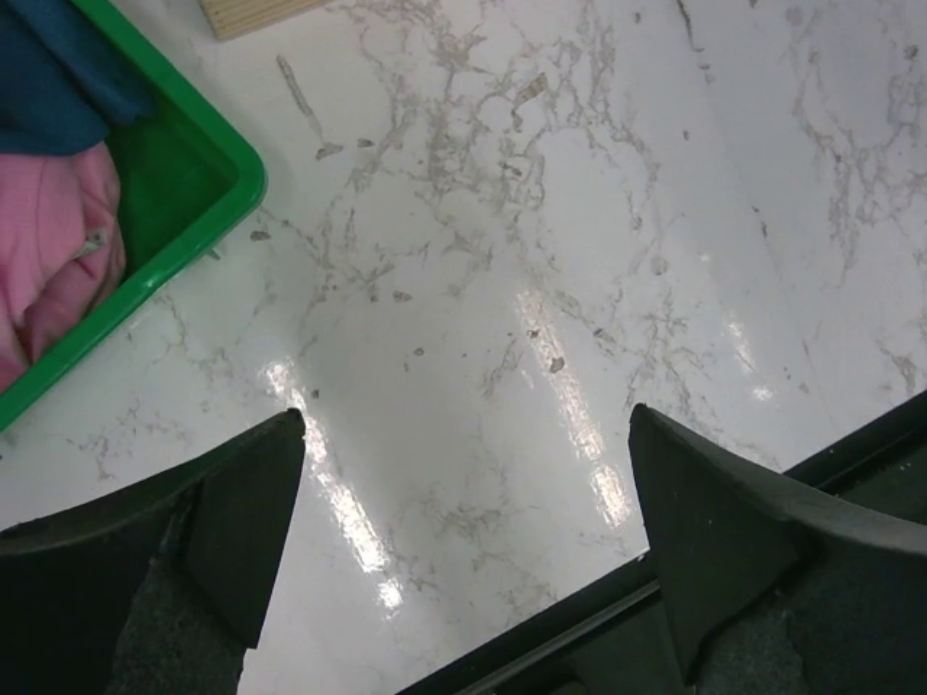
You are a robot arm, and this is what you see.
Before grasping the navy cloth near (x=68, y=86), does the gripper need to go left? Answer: Yes.
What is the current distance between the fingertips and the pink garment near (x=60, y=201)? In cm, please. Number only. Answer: 21.6
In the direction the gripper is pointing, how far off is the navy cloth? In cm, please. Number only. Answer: 16.7
